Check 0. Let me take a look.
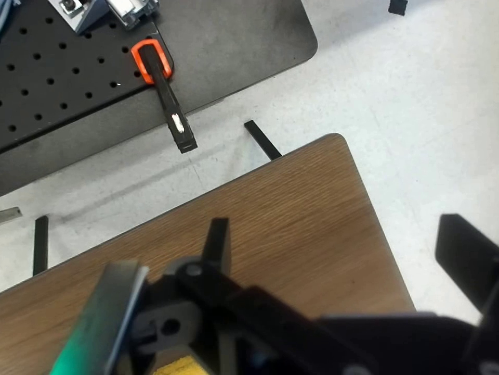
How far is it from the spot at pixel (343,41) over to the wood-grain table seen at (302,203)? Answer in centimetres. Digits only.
86.3
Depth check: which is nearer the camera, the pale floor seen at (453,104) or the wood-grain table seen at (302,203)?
wood-grain table
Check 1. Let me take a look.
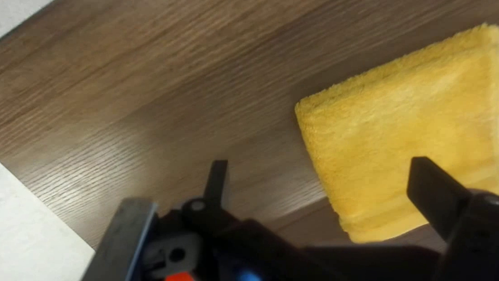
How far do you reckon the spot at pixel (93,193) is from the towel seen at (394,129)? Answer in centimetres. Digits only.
30.2
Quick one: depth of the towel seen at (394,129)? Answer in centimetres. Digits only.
29.0
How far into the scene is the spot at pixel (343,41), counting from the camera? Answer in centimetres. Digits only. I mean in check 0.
118.2
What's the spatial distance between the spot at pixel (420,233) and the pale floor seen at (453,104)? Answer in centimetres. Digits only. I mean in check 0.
44.7
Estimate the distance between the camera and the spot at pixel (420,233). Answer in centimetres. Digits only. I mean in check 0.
127.7
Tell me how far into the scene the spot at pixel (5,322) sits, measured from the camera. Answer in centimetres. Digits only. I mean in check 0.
45.7
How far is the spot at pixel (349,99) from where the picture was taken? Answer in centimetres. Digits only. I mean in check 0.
120.1
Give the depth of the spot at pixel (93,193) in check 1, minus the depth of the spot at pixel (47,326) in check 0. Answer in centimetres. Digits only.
-11.6
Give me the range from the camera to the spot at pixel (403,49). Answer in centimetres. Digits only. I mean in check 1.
27.3
